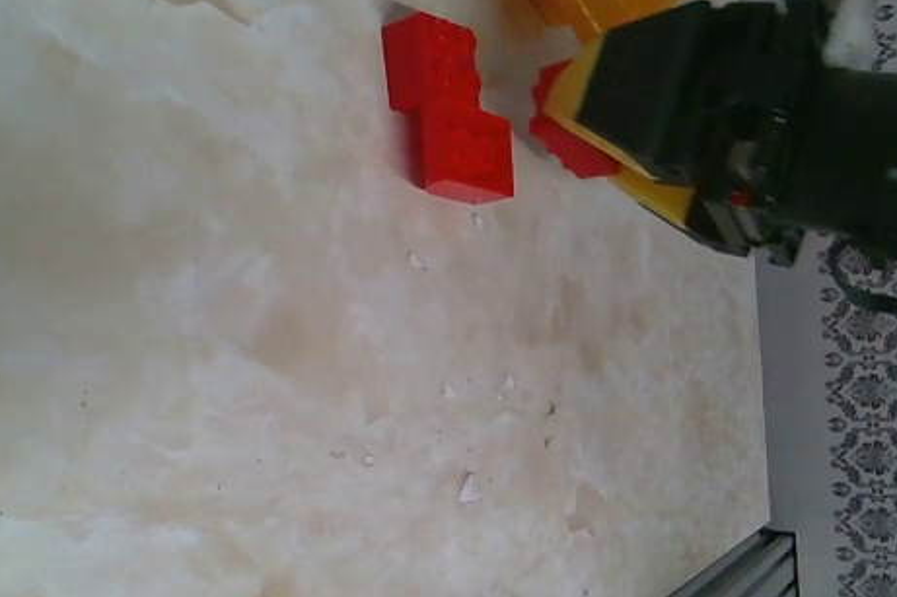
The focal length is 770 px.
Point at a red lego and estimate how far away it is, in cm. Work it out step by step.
Position in the image: (430, 53)
Endpoints: (426, 13), (435, 98)
Apparent size = √((435 − 426)² + (98 − 13)²) = 85 px
True size ≈ 3.2 cm
Depth = focal length × true size / apparent size = 770 × 3.2 / 85 = 29.0 cm
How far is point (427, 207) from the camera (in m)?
0.308
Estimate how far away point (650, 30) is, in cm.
27.7
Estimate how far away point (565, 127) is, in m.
0.310
